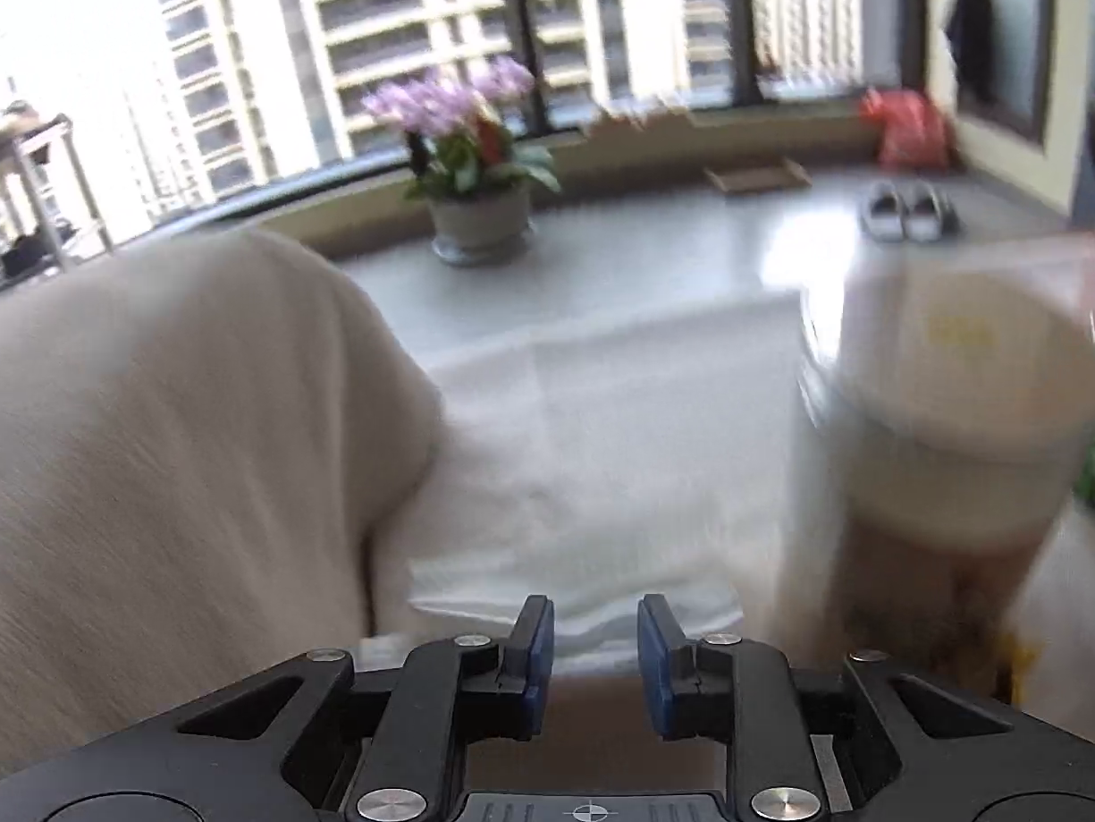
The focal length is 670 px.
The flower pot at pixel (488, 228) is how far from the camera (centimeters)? 165
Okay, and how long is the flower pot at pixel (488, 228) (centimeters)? 26
